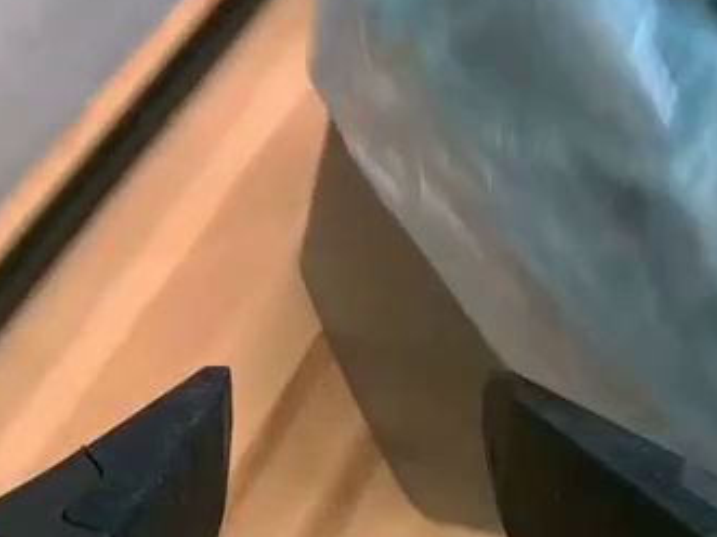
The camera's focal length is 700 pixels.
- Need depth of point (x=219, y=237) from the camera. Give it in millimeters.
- Approximately 389mm.
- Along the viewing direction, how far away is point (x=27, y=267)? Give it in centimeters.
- Approximately 34.9cm.
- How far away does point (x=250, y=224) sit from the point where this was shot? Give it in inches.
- Approximately 15.6in.
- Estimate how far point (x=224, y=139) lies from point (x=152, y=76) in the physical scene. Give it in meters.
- Approximately 0.055m.
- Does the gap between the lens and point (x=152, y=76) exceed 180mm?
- Yes.
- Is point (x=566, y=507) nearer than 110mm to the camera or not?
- Yes.
